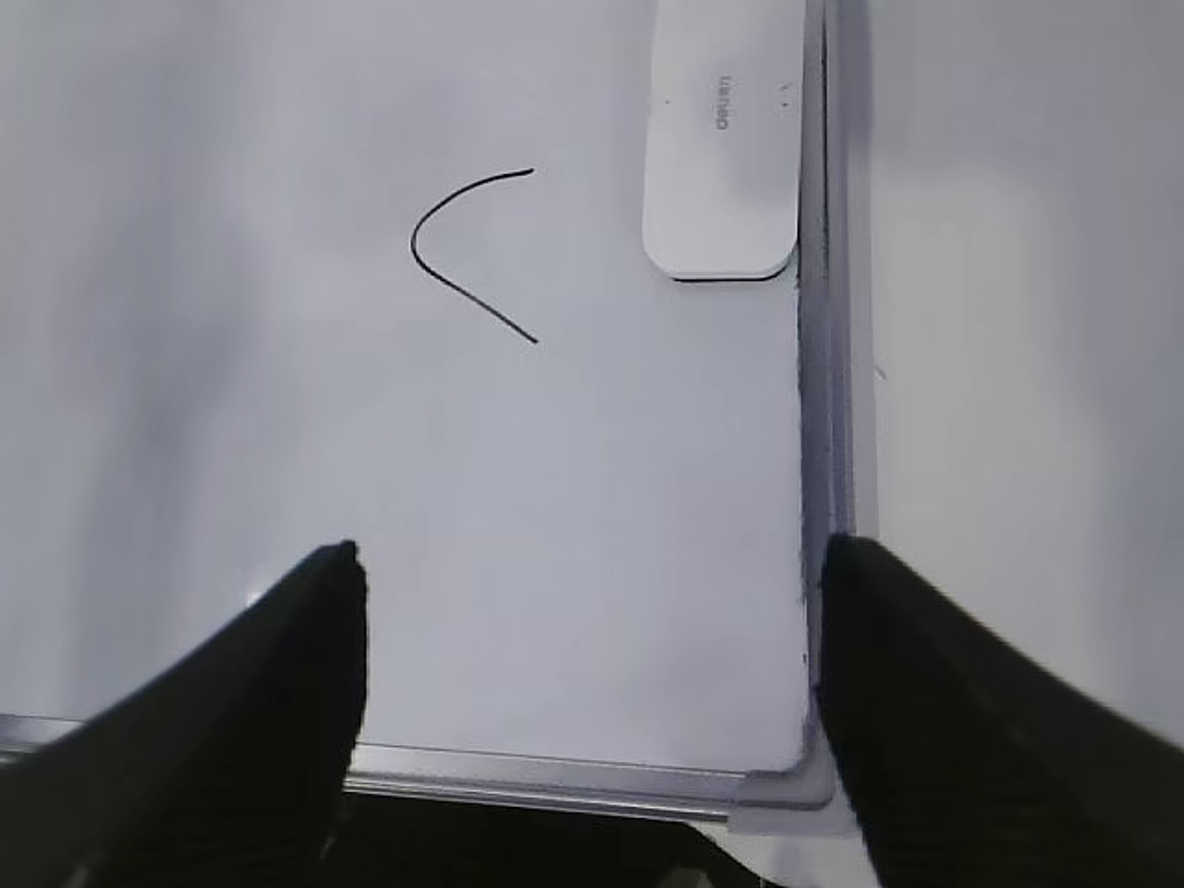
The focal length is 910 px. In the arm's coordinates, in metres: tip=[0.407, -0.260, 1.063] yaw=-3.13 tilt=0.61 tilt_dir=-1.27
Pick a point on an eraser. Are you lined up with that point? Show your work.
Eraser: at (727, 137)
Where the gripper would land if lowered straight down: (701, 564)
Gap right in the picture ≈ 0.017 m
Gap up in the picture ≈ 0.171 m
Picture right, in the arm's axes = (cos(yaw), sin(yaw)) = (cos(-3.13), sin(-3.13)) = (-1.000, -0.012)
Picture up, in the arm's axes = (-sin(yaw), cos(yaw)) = (0.012, -1.000)
Move = gap right × picture right + gap up × picture up = 0.017 × (-1.000, -0.012) + 0.171 × (0.012, -1.000) = (-0.015, -0.171) m
Target = tip + move = (0.407, -0.260) + (-0.015, -0.171) = (0.392, -0.431) m
Length of the move = √((-0.015)² + (-0.171)²) = 0.172 m
Lined up (within 0.02 m)? 0.172 ≥ 0.02, so no
